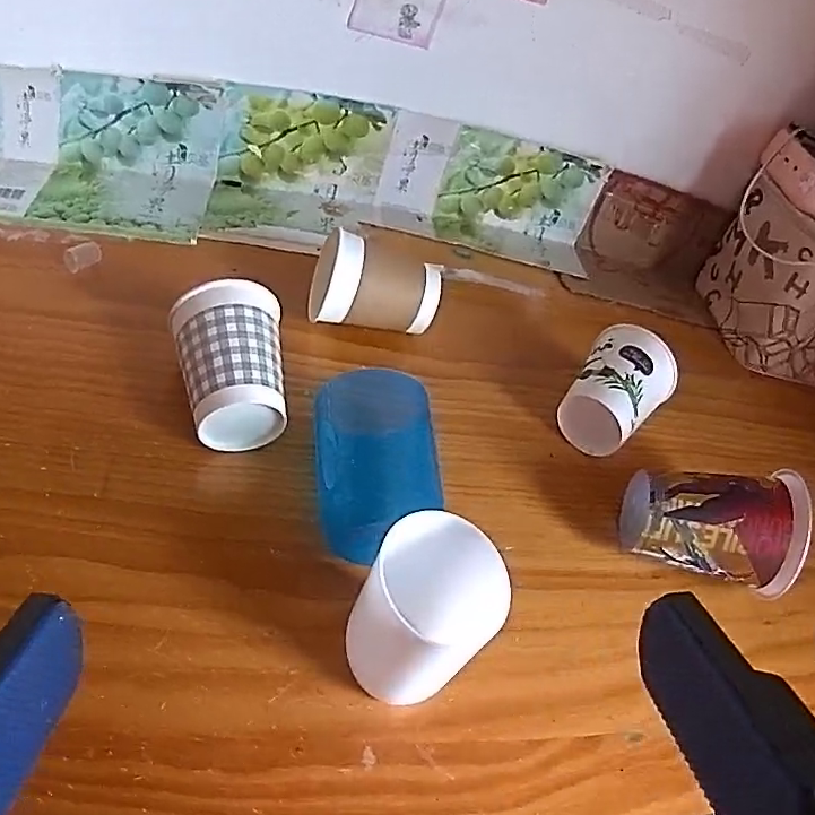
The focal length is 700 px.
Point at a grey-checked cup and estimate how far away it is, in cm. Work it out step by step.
Position in the image: (231, 363)
Opposite edges: (223, 278), (233, 452)
Size in pixels = sqrt((233 - 223)**2 + (452 - 278)**2) = 174 px
True size ~ 10.4 cm
Distance = focal length * true size / size in pixels = 700 * 10.4 / 174 = 41.8 cm
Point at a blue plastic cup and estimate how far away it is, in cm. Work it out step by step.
Position in the image: (378, 477)
Opposite edges: (313, 474), (438, 457)
Size in pixels = sqrt((438 - 313)**2 + (474 - 457)**2) = 126 px
True size ~ 6.9 cm
Distance = focal length * true size / size in pixels = 700 * 6.9 / 126 = 38.3 cm
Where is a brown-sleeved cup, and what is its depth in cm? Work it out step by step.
Position in the image: (378, 282)
Opposite edges: (371, 329), (383, 233)
Size in pixels = sqrt((383 - 371)**2 + (329 - 233)**2) = 97 px
True size ~ 7.2 cm
Distance = focal length * true size / size in pixels = 700 * 7.2 / 97 = 52.0 cm
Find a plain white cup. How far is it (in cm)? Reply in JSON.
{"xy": [426, 625], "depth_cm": 26.7}
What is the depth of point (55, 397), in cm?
41.1
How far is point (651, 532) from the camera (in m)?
0.392
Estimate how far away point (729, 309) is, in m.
0.637
